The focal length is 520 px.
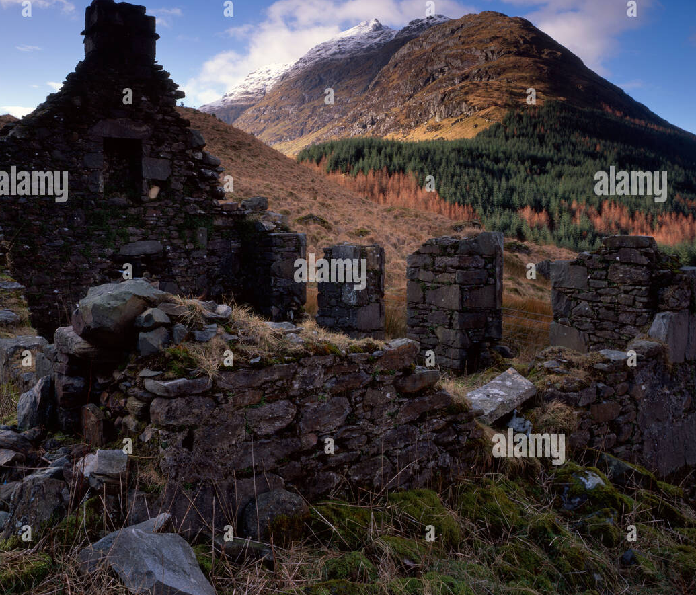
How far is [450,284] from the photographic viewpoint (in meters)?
9.50

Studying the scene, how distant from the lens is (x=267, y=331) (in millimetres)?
3741

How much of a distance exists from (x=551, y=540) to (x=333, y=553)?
1798mm

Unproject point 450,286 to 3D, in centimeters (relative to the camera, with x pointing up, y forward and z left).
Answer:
(21, 950, -186)

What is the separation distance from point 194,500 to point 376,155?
169ft

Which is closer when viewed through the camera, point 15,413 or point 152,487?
point 152,487

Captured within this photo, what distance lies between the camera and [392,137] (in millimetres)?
68546

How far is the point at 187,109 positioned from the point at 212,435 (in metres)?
46.6

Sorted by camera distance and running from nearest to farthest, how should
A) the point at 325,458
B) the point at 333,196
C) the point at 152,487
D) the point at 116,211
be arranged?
1. the point at 152,487
2. the point at 325,458
3. the point at 116,211
4. the point at 333,196

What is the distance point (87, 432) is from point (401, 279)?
20.1 meters

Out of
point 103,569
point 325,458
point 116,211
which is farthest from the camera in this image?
point 116,211

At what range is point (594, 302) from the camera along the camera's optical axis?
8869 mm

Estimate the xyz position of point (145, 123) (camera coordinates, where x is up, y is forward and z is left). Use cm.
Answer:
(390, 1153, 454)

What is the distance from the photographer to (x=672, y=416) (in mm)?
7458

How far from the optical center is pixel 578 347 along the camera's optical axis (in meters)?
9.14

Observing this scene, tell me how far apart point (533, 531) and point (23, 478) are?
3659 millimetres

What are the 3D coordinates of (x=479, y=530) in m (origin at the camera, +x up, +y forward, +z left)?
(-1.76, 3.94, -0.99)

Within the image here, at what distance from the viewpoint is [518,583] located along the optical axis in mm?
3397

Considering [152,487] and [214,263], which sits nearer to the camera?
[152,487]

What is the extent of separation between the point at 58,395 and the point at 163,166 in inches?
350

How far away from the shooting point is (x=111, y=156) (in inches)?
452

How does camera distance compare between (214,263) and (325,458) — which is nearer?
(325,458)

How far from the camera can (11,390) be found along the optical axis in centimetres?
540
